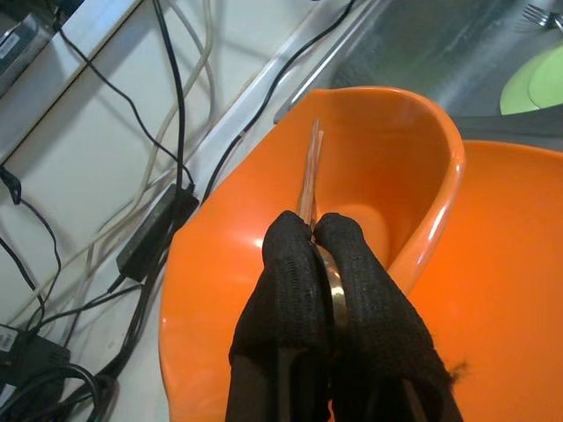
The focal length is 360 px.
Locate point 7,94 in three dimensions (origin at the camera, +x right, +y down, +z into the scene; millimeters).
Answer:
(-307, -132, 391)

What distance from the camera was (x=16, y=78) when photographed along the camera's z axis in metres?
0.385

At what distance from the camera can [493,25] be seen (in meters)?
0.505

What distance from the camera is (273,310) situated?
0.202 ft

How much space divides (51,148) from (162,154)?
0.436ft

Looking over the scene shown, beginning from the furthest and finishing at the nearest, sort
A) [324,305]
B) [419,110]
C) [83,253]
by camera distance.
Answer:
[83,253] → [419,110] → [324,305]

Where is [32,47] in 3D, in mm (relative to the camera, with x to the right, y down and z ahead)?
(-262, -174, 367)

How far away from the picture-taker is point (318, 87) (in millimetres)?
437

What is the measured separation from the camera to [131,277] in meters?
0.464

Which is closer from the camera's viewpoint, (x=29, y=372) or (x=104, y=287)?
(x=29, y=372)

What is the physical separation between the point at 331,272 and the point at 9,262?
0.544 meters

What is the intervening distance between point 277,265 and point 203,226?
0.205 meters

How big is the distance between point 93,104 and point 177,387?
393 millimetres

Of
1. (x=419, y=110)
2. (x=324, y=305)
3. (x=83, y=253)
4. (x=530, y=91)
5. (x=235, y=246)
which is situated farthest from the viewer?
(x=83, y=253)

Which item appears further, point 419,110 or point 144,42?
point 144,42

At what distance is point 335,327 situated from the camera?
6.2cm

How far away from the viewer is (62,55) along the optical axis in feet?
1.306

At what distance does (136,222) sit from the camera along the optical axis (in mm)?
502

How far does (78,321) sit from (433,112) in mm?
547

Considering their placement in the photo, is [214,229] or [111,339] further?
[111,339]

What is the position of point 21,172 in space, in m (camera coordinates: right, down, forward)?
(-0.329, -0.051, 0.441)

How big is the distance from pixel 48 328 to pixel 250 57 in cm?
48.0

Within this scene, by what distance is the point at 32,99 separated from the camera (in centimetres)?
40.1
